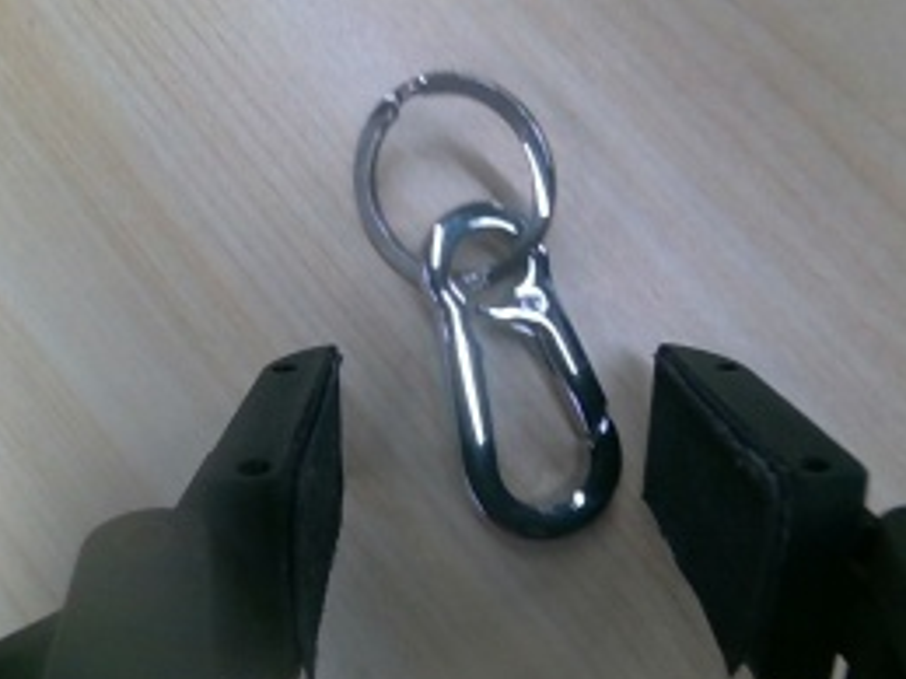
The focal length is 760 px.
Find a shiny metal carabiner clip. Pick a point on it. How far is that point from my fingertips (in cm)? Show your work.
Where the fingertips would meet: at (488, 418), depth ≈ 11.2 cm
Shiny metal carabiner clip: at (529, 313), depth ≈ 11.3 cm
Forward = object depth − fingertip depth = 11.3 − 11.2 = 0.1 cm
Right of the fingertips ≈ 0.6 cm
Down from the fingertips ≈ -1.6 cm
Total distance = √(forward² + right² + down²) = √(0.1² + 0.6² + (-1.6)²) = 1.7 cm
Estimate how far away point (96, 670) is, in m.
0.053
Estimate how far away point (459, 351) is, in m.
0.113
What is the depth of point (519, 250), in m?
0.113
